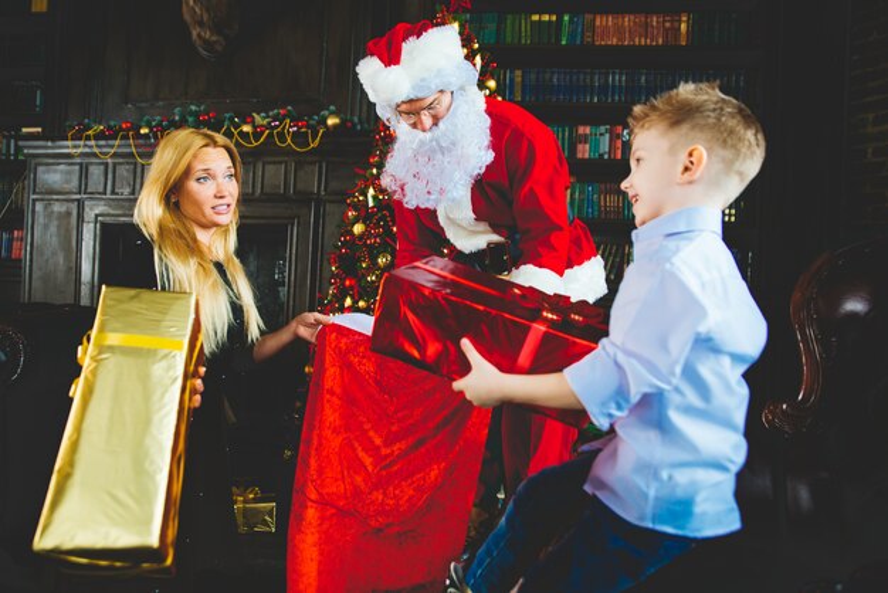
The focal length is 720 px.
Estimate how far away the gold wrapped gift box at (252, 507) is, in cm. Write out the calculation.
Edges: (254, 486), (254, 533)
True size ≈ 17.5 cm
Size in pixels = 533 - 486 = 47 px
Distance = focal length · true size / size in pixels = 720 · 17.5 / 47 = 268.1 cm
